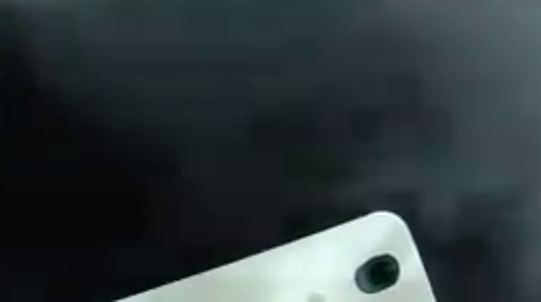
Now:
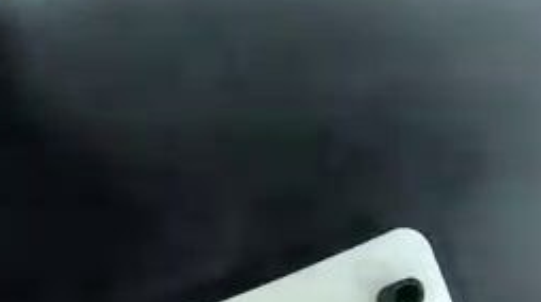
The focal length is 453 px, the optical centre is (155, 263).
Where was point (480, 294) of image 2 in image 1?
[460, 279]
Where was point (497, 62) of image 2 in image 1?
[487, 64]
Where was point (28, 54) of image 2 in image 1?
[43, 43]
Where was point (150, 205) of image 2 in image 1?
[147, 182]
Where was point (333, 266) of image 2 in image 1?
[314, 243]
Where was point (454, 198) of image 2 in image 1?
[439, 187]
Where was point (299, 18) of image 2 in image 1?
[296, 17]
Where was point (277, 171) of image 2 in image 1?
[267, 155]
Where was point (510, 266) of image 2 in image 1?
[491, 255]
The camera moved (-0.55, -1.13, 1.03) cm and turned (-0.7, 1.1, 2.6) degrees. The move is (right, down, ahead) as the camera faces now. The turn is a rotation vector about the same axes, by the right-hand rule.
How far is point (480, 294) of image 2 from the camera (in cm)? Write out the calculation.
Same point in image 1: (460, 279)
Lens distortion: too large to triangulate
Depth ≈ 12.5 cm
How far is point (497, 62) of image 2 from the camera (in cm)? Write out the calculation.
Same point in image 1: (487, 64)
Lens distortion: too large to triangulate
Depth ≈ 13.9 cm
